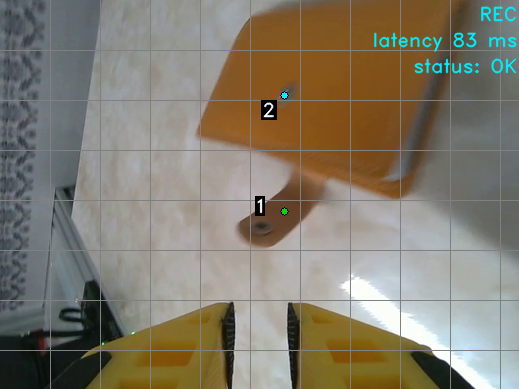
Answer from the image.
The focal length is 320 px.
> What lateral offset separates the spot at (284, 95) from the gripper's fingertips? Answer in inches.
0.4 to the right
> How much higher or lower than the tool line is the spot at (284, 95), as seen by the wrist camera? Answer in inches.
2.1 up
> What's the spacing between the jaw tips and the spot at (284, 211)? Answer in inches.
2.7
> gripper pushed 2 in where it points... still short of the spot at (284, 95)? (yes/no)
Yes
